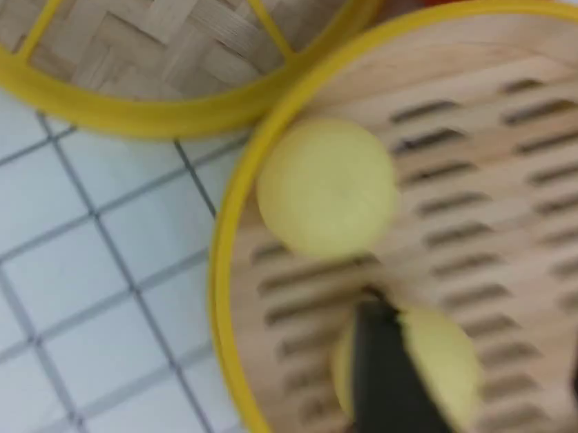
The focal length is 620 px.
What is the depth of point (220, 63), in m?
0.270
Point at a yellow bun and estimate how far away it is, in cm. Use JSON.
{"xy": [326, 180], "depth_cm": 23.7}
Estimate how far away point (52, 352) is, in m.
0.276
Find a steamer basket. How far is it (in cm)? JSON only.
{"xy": [514, 92], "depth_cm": 28.3}
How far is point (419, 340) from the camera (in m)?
0.237
